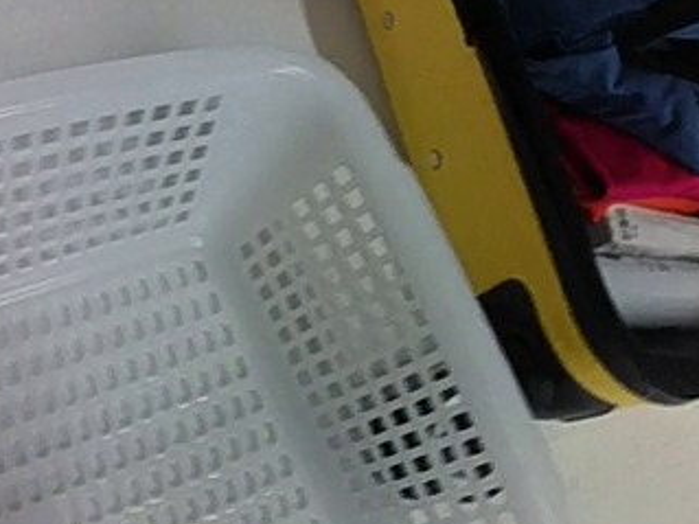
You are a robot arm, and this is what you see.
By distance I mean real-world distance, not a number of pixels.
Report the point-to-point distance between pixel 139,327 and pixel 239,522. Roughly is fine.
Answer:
4 inches
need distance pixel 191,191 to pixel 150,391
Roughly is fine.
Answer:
3 inches
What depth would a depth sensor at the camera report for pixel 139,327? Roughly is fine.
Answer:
13 inches
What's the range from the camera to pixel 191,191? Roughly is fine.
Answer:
12 inches
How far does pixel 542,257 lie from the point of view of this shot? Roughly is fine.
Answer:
12 inches
